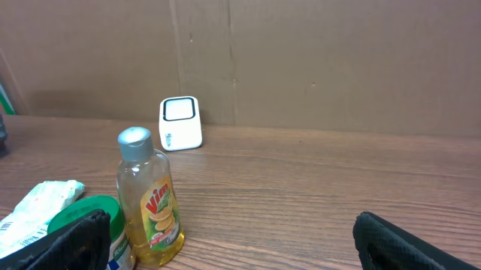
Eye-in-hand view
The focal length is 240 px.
(1) how far from the yellow bottle are the gripper tips right now
Solution: Approximately 182mm
